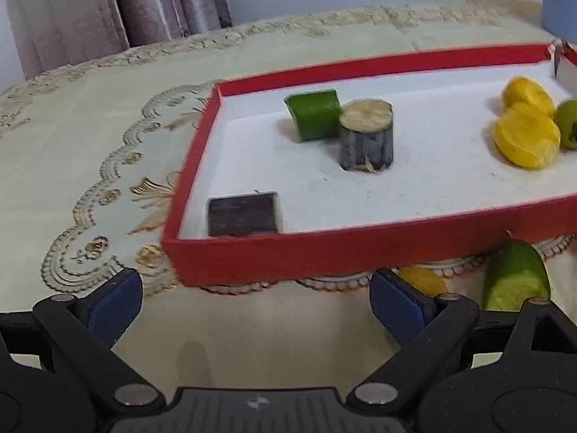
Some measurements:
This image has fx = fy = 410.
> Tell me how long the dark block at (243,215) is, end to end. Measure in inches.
1.3 inches
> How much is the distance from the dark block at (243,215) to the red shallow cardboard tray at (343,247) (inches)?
1.9 inches
